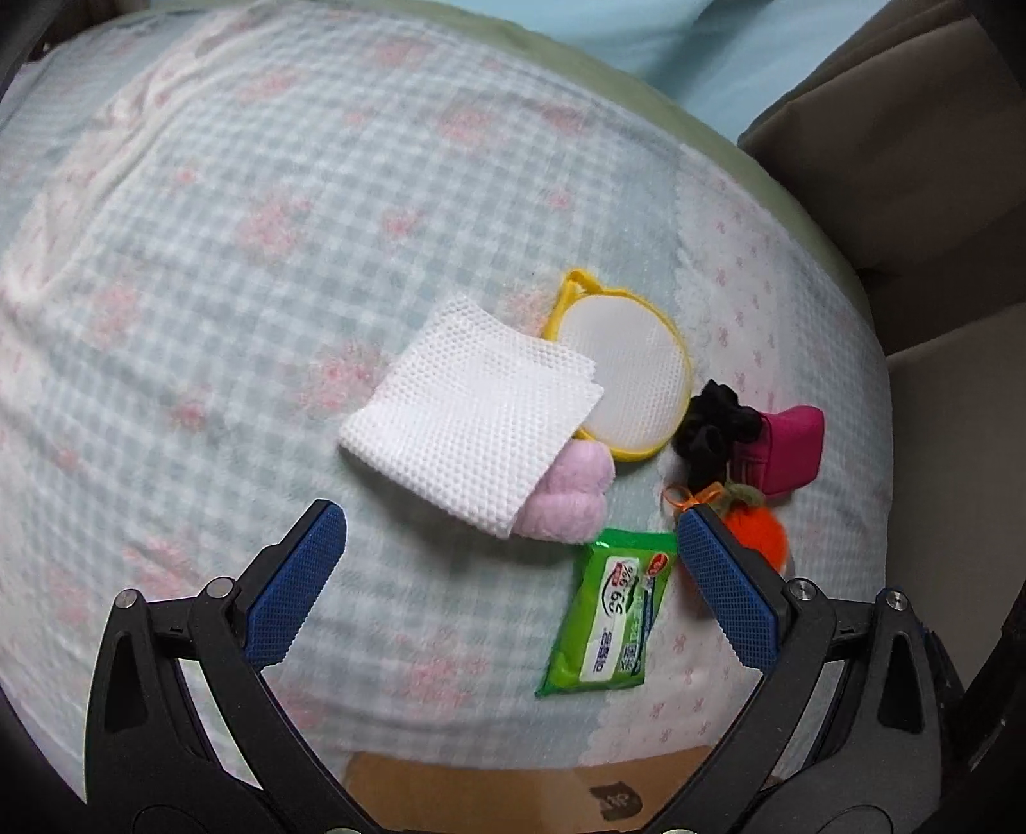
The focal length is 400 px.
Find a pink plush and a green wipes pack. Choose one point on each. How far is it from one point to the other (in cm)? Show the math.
Pink plush: pixel (567, 498), depth ≈ 17.3 cm
Green wipes pack: pixel (608, 626), depth ≈ 19.0 cm
Offset across the image ≈ 8.9 cm
Depth offset = 19.0 - 17.3 = 1.7 cm
Straight-line distance = sqrt(offset across the image^2 + depth offset^2) = sqrt(8.9^2 + 1.7^2) = 9.1 cm
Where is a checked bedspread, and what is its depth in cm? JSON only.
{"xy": [256, 257], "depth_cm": 17.8}
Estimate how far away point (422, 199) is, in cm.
21.8
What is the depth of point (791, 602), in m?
0.060
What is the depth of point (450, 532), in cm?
19.3
